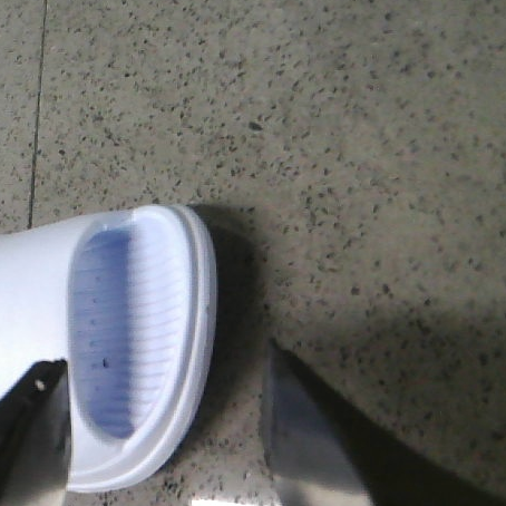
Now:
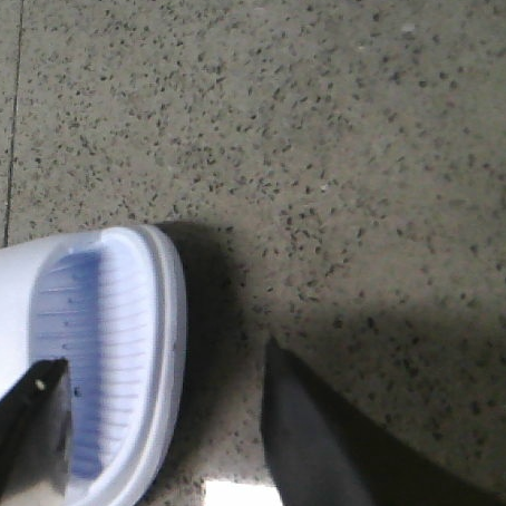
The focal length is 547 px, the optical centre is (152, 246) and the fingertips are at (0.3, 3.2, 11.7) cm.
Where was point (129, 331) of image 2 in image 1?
[160, 301]
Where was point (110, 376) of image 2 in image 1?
[140, 345]
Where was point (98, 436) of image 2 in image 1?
[128, 402]
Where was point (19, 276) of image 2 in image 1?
[58, 251]
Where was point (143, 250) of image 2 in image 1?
[176, 223]
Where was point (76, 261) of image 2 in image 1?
[107, 239]
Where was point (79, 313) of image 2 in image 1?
[107, 290]
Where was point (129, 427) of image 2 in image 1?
[161, 389]
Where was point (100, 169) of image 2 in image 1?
[125, 159]
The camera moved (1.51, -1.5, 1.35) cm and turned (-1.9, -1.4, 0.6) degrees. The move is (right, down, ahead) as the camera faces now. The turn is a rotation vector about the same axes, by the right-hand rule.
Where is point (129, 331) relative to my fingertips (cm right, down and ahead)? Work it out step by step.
In image 1: (160, 301)
Lens distortion: small
With the camera's turn undone = (160, 301) rotated by (1.9, 1.4, -0.6) degrees = (174, 283)
Parallax in y = 283 − 331 = -48 px
Pixels from centre = 283 − 246 = 37 px
Depth = (focal length × move down − pixels from centre × move ahead) / parallax = (547 × (-1.5) − 37 × 1.35) / (-48) = (-820.5 − 49.95) / (-48) = -870.45 / (-48) = 18.1 cm
Right of the camera = (x − centre x) × depth / focal length = (129 − 152) × 18.1 / 547 = -0.8 cm
Down from the camera = (y − centre y) × depth / focal length = (331 − 246) × 18.1 / 547 = 2.8 cm
From the fingertips = (right, down, depth) − fingertips = (-0.8, 2.8, 18.1) − (0.3, 3.2, 11.7) = (-1.1, -0.4, 6.4) cm
Between the fingers? no
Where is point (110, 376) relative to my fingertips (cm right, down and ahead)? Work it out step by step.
In image 1: (140, 345)
Lens distortion: small
With the camera's turn undone = (140, 345) rotated by (1.9, 1.4, -0.6) degrees = (154, 326)
Parallax in y = 326 − 376 = -50 px
Pixels from centre = 326 − 246 = 80 px
Depth = (focal length × move down − pixels from centre × move ahead) / parallax = (547 × (-1.5) − 80 × 1.35) / (-50) = (-820.5 − 108) / (-50) = -928.5 / (-50) = 18.6 cm
Right of the camera = (x − centre x) × depth / focal length = (110 − 152) × 18.6 / 547 = -1.4 cm
Down from the camera = (y − centre y) × depth / focal length = (376 − 246) × 18.6 / 547 = 4.4 cm
From the fingertips = (right, down, depth) − fingertips = (-1.4, 4.4, 18.6) − (0.3, 3.2, 11.7) = (-1.7, 1.2, 6.9) cm
Between the fingers? no
